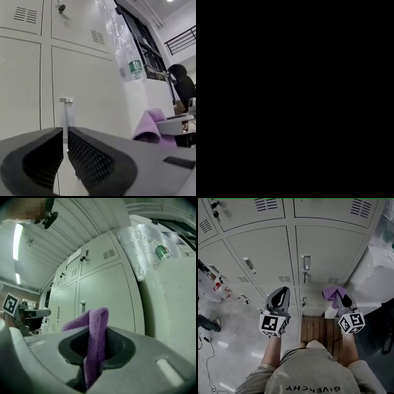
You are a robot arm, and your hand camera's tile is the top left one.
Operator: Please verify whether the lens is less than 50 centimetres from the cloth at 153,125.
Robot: yes
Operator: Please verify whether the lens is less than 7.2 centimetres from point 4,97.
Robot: no
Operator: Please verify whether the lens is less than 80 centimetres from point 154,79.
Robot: no
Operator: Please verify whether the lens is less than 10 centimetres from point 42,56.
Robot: no
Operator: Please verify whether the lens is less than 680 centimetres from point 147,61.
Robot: yes
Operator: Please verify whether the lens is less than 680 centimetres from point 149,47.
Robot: yes
